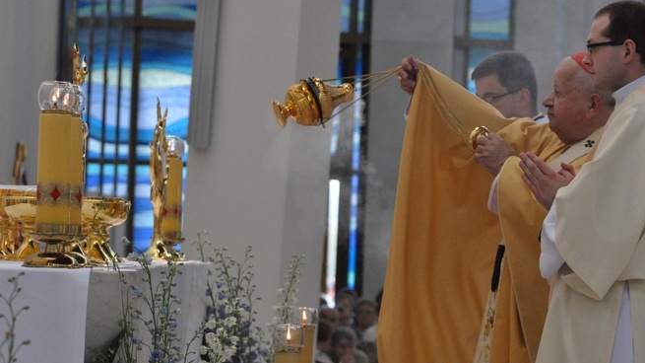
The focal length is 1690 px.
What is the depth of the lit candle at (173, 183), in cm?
612.4
